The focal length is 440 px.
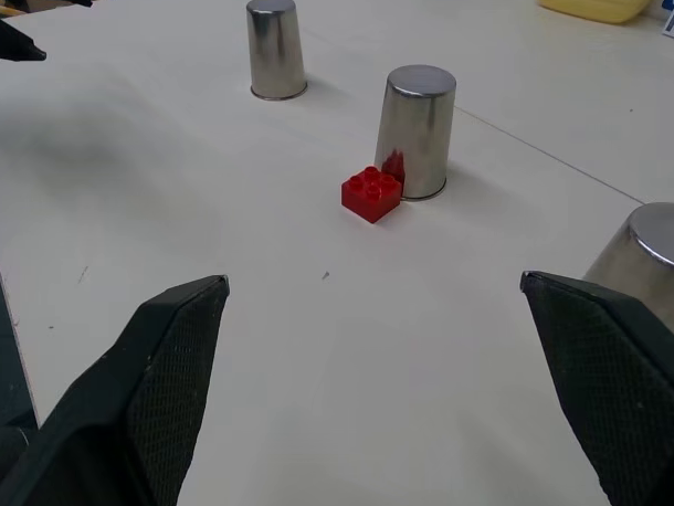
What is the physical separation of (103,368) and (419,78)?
10.41 inches

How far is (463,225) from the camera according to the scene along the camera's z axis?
289 mm

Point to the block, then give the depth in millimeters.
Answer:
[371,193], 282 millimeters

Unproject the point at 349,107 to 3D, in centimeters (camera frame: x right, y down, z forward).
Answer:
(1.2, -13.4, 40.0)

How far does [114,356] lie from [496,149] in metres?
0.34

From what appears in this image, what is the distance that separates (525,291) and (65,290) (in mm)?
256

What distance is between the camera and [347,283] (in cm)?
25.4

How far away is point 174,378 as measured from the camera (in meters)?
0.07

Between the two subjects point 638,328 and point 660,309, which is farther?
point 660,309

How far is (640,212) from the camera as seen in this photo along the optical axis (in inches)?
7.47

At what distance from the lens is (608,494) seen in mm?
72

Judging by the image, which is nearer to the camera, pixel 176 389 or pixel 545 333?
pixel 176 389

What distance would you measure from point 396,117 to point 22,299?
253mm

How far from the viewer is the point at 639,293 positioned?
18.5 centimetres

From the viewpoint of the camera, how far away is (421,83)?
27.3 cm

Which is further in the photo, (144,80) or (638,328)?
(144,80)

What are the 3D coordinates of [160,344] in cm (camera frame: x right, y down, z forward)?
(-2.7, 1.4, 6.7)

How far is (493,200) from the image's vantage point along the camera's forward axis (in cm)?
30.6
